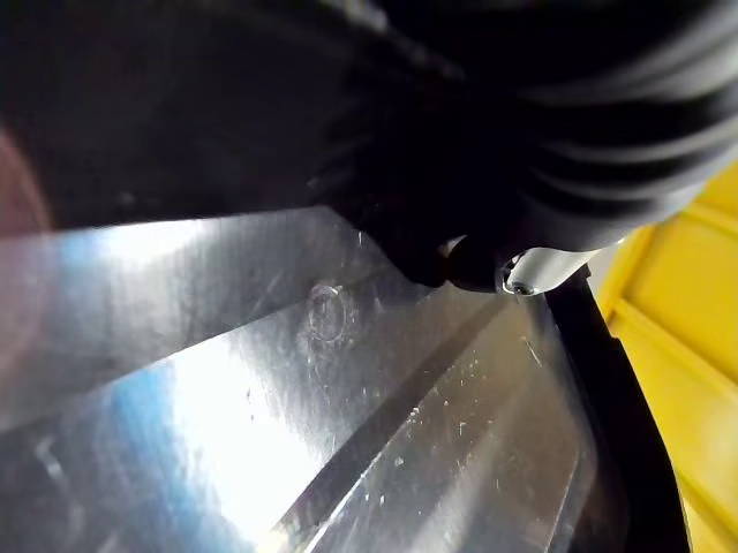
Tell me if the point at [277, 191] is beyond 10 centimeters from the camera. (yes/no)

No.

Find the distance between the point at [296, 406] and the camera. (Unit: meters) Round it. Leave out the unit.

0.06

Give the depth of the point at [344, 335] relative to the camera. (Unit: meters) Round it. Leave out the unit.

0.07

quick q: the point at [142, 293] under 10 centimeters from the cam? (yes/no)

Yes.

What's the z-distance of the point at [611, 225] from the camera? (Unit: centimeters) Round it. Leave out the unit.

6

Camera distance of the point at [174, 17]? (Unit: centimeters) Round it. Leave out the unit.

5

